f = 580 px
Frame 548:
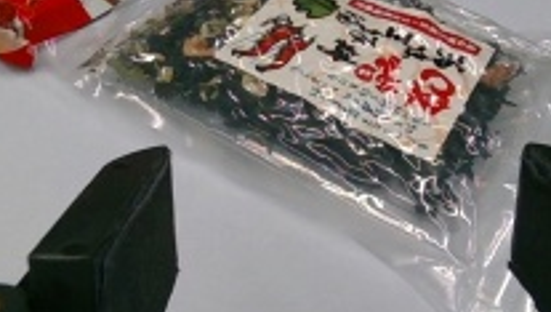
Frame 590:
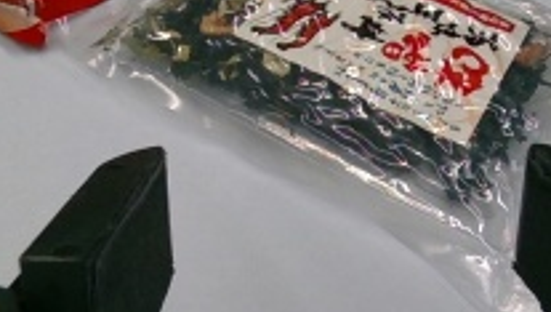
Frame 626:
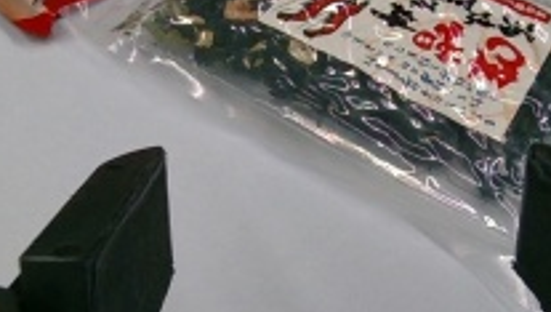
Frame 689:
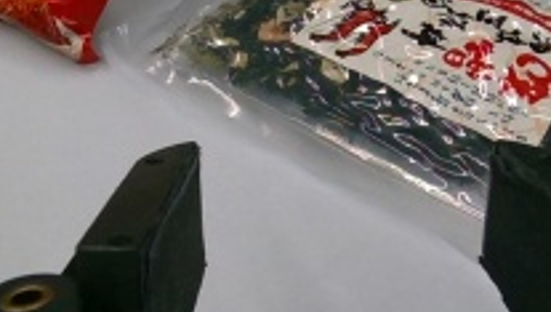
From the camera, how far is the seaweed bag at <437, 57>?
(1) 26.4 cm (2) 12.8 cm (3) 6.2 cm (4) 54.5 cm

(1) 26.4 cm

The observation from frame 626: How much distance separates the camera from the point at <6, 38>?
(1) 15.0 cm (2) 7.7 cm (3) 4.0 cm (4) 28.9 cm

(4) 28.9 cm

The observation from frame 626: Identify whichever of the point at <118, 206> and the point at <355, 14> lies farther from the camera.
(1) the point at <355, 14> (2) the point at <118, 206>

(1) the point at <355, 14>

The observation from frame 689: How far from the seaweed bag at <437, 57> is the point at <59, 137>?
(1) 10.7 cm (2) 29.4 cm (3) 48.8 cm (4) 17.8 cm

(4) 17.8 cm

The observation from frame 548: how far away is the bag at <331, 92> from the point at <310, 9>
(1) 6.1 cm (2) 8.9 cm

(1) 6.1 cm

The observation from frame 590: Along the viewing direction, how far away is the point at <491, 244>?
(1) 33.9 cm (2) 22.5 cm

(2) 22.5 cm

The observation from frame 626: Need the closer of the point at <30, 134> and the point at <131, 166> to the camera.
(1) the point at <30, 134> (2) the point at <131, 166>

(2) the point at <131, 166>

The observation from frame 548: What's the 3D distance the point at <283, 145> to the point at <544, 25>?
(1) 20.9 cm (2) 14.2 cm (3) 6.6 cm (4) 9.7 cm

(1) 20.9 cm

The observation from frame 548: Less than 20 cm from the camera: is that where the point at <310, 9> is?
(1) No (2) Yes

(1) No

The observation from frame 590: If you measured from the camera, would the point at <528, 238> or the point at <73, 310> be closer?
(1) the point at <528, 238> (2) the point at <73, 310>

(2) the point at <73, 310>

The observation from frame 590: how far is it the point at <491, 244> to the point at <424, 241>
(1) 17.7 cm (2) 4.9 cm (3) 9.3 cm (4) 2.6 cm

(4) 2.6 cm

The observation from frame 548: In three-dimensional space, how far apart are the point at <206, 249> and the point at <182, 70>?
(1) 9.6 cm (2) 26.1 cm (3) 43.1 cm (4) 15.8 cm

(1) 9.6 cm

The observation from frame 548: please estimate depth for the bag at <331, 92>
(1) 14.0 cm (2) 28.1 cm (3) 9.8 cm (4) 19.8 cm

(2) 28.1 cm

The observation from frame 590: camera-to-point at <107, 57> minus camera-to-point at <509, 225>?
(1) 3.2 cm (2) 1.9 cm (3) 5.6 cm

(3) 5.6 cm

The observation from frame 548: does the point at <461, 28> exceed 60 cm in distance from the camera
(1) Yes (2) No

(2) No

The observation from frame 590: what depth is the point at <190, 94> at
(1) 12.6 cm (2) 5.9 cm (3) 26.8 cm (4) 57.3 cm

(3) 26.8 cm

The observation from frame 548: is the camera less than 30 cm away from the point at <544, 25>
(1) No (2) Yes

(1) No

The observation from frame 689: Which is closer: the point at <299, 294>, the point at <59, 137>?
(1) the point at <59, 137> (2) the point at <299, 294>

(2) the point at <299, 294>

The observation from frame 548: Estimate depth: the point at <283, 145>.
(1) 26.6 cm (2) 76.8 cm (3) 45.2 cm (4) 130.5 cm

(1) 26.6 cm

